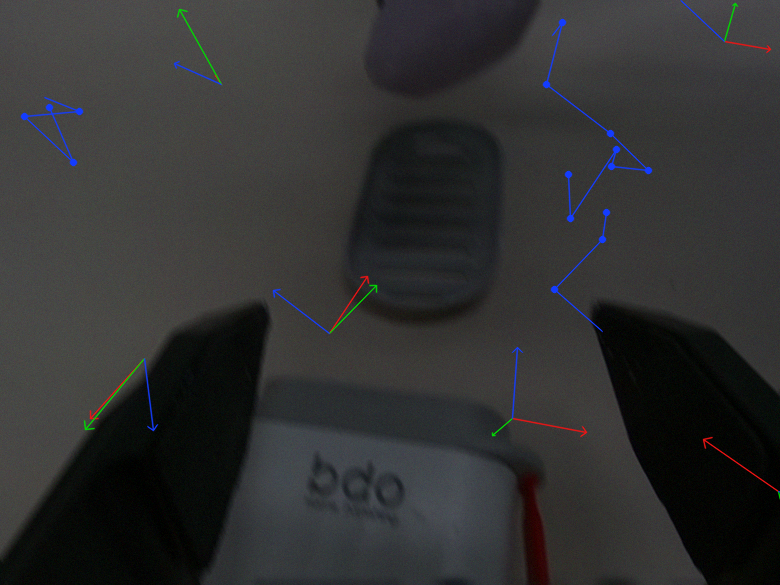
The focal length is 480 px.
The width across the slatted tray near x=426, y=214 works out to 0.057 metres.
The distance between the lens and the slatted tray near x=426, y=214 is 0.184 metres.
